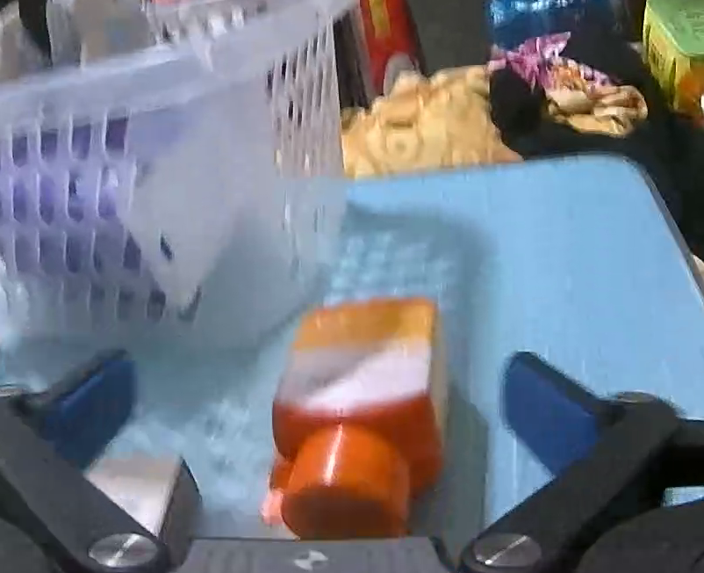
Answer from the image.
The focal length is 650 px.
(1) What's the straight distance from the spot at (120, 212) over to the spot at (310, 147), in millimeters?
Solution: 91 millimeters.
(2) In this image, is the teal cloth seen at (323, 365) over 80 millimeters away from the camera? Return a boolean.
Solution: This photo doesn't show any teal cloth.
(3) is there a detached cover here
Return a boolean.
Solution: False
